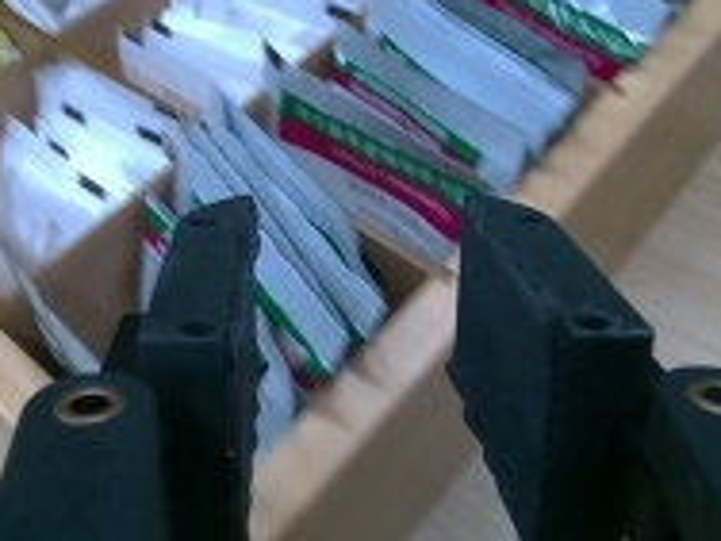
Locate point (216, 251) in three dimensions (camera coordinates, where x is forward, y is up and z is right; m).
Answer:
(0.088, 0.002, -0.015)

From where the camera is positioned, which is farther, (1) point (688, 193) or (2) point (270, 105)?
(1) point (688, 193)

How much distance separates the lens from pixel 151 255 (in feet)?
0.644

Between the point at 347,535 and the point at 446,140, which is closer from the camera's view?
the point at 347,535

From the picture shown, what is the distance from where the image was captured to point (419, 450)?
0.187 meters

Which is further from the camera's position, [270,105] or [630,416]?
[270,105]

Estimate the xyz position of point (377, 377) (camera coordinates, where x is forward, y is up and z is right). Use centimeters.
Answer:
(16.1, -2.0, 0.3)

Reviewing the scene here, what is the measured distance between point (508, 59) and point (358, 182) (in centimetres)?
4.4

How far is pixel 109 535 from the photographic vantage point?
0.054 m

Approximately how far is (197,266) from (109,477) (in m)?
0.030

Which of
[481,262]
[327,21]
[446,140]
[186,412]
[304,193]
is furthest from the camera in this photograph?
[327,21]

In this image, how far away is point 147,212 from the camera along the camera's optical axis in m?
0.193

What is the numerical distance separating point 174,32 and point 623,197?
0.130m

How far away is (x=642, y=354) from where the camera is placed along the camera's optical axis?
0.075 meters

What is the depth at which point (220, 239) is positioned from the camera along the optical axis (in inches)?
3.60

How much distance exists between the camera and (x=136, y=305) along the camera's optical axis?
0.206 metres

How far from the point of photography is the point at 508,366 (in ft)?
0.285

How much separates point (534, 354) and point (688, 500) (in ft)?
0.062

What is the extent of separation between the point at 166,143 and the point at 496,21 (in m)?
0.089

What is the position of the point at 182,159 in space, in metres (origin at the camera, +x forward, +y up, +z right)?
(0.188, 0.026, -0.041)

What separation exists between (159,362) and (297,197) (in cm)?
10.1

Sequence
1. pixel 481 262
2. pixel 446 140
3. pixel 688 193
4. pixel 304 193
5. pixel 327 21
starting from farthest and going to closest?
pixel 688 193, pixel 327 21, pixel 446 140, pixel 304 193, pixel 481 262

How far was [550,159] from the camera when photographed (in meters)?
0.190
